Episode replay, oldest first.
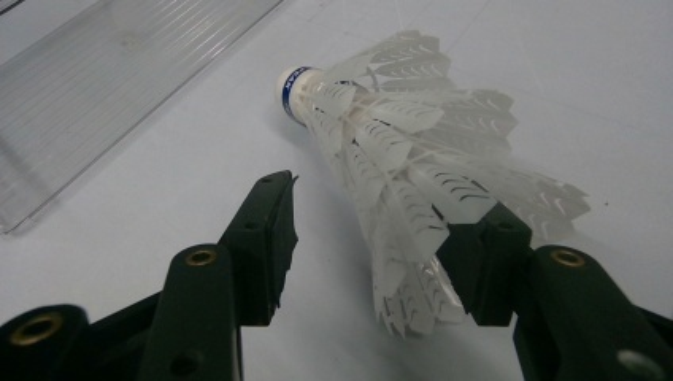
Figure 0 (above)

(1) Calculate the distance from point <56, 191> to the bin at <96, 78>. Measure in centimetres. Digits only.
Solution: 8.7
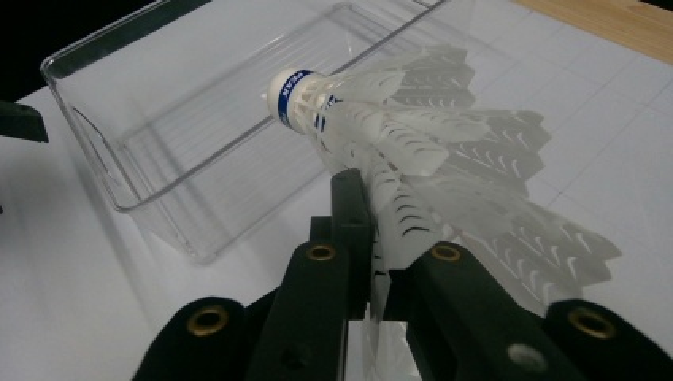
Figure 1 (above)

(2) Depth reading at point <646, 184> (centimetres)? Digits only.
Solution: 21.1
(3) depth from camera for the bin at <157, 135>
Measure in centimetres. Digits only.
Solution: 28.5
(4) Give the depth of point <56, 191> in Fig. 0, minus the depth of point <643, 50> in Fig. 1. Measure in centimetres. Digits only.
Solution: -9.1
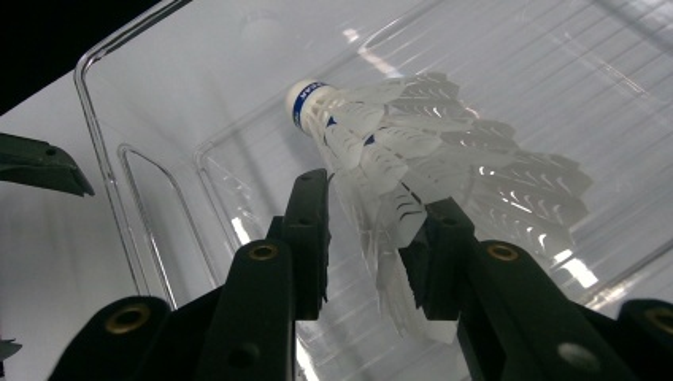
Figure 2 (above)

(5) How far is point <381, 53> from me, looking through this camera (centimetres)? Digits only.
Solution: 19.6
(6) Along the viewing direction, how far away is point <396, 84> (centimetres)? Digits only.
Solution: 14.7
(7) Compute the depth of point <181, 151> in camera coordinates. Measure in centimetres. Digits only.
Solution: 20.4
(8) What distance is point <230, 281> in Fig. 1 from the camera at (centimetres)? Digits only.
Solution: 21.2
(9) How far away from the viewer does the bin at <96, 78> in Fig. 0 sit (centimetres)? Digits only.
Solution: 22.4
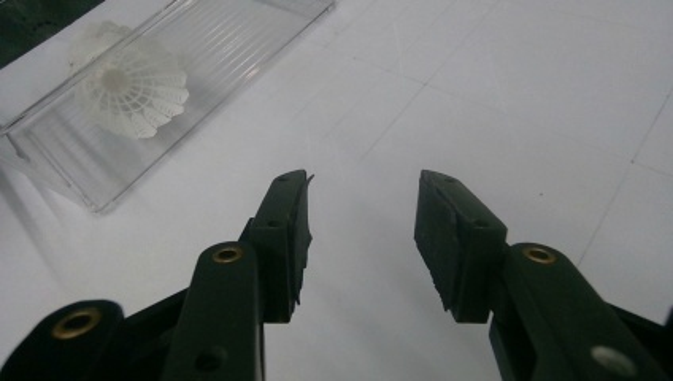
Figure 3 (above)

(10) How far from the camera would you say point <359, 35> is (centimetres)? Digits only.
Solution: 26.9
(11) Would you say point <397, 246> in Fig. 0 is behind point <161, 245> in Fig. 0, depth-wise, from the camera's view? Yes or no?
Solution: No
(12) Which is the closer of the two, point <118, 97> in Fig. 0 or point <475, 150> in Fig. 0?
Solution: point <475, 150> in Fig. 0
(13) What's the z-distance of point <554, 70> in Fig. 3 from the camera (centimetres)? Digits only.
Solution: 21.4
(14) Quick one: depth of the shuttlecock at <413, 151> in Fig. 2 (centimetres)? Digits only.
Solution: 11.0
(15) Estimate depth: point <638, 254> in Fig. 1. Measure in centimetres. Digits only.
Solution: 19.0
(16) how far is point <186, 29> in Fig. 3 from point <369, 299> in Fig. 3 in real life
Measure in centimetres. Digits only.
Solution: 30.2
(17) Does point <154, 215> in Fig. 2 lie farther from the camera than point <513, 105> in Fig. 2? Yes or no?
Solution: Yes
